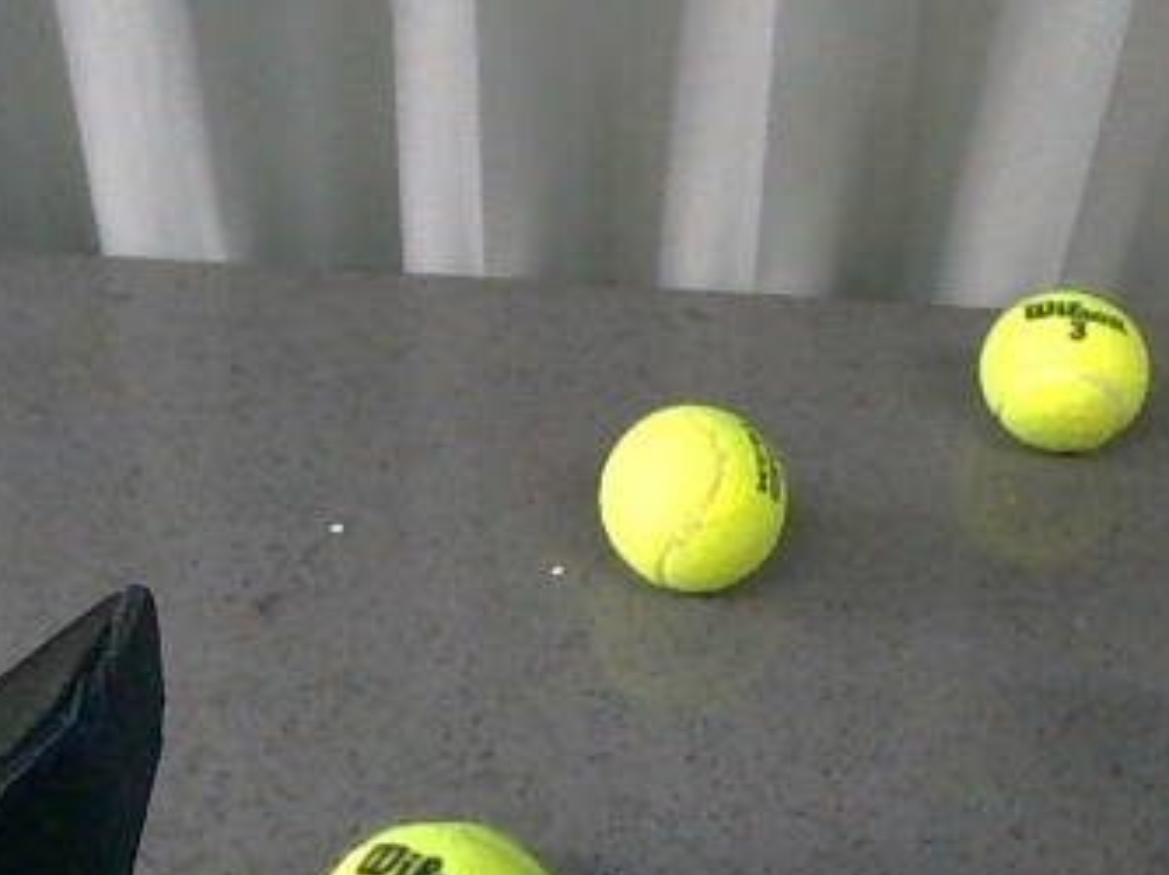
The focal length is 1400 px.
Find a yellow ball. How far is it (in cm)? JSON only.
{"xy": [1065, 351], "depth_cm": 57.5}
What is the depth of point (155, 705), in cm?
10.2
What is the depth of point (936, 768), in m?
0.446
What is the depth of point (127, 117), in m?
0.673
